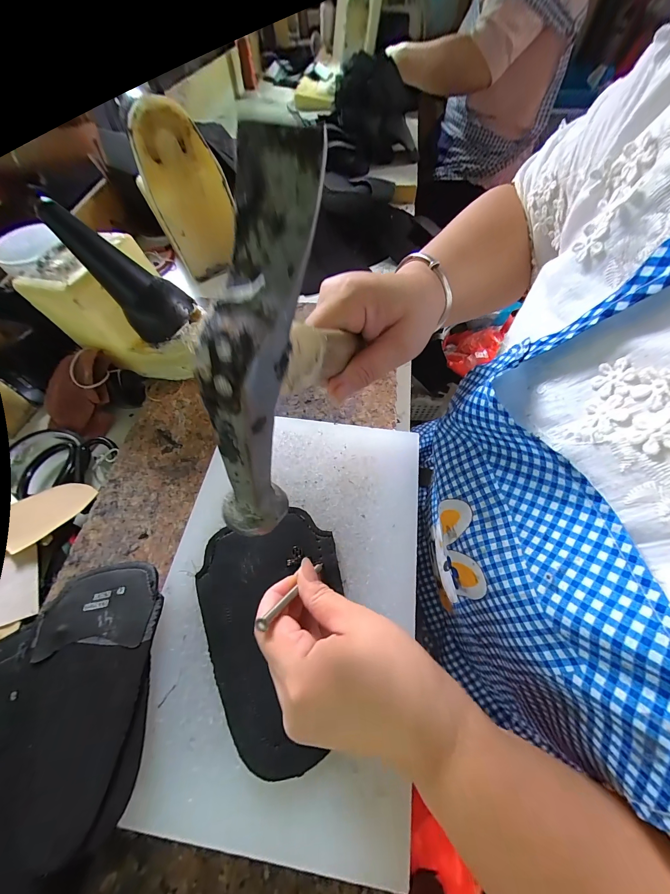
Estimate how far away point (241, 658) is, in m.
0.23
